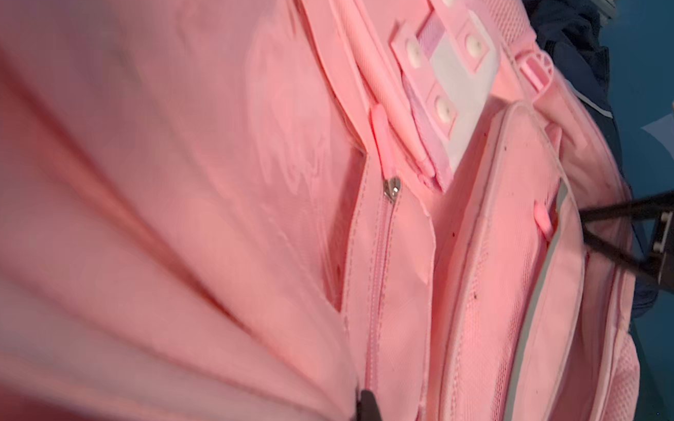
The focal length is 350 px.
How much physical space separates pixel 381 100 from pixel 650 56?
65.8cm

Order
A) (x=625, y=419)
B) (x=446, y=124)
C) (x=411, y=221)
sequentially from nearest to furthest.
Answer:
(x=411, y=221)
(x=446, y=124)
(x=625, y=419)

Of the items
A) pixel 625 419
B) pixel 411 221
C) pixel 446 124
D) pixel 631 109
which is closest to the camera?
pixel 411 221

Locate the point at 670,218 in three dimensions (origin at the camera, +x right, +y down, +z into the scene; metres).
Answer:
(0.225, 0.005, 0.227)

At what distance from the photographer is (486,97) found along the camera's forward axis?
0.216 meters

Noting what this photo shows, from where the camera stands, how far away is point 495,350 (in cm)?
18.8

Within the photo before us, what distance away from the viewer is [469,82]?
201 mm

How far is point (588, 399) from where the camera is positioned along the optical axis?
0.252 meters

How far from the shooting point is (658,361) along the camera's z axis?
0.521 meters

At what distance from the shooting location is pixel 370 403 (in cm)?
8.9

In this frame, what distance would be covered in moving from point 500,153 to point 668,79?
0.568 m

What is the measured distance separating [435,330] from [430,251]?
36mm

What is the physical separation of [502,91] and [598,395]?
21.1 centimetres

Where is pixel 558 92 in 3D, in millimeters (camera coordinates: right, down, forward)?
(173, -86, 260)

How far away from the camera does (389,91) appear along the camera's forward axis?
0.155 metres

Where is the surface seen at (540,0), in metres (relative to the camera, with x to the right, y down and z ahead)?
(0.291, -0.281, 0.468)

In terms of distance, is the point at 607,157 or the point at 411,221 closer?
the point at 411,221

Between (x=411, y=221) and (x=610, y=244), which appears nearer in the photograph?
(x=411, y=221)

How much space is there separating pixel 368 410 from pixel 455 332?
0.094 metres

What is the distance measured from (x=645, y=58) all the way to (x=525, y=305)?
600 millimetres

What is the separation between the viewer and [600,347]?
0.850 feet

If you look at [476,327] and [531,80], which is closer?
[476,327]

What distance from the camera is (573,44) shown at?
469mm
